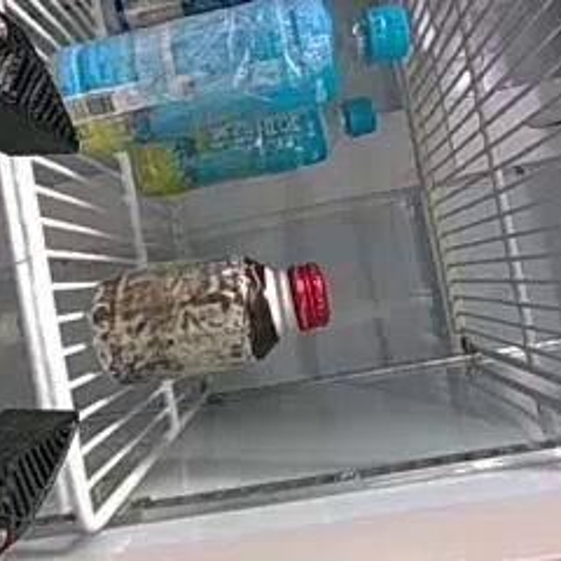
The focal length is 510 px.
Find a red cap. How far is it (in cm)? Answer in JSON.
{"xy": [309, 288], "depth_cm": 28.3}
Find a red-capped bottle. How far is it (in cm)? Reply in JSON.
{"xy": [190, 319], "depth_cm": 27.2}
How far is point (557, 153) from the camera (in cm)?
53.8
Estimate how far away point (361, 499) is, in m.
0.25
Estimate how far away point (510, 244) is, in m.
0.38
